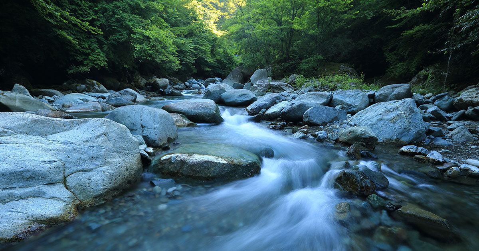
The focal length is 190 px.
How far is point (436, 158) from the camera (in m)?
3.336
